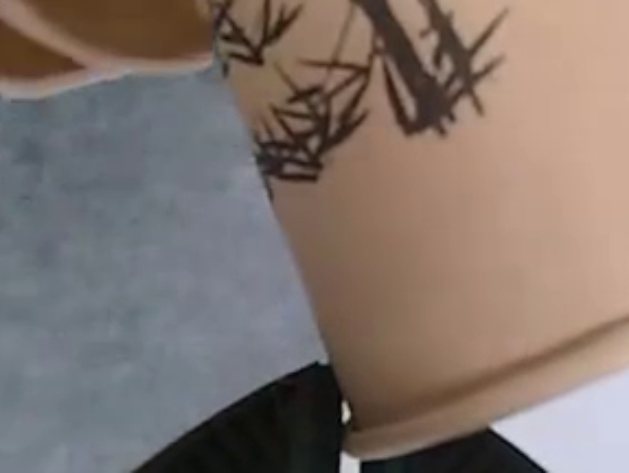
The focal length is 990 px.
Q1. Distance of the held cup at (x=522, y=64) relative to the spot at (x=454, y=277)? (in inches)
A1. 0.9in or so.

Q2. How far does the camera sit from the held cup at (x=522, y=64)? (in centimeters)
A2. About 9.9cm.

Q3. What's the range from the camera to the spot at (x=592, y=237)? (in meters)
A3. About 0.100m.

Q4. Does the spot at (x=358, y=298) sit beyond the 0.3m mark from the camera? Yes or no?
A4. no

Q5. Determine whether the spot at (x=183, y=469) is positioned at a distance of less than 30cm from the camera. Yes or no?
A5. yes

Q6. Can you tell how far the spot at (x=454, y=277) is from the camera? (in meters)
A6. Depth: 0.106m.

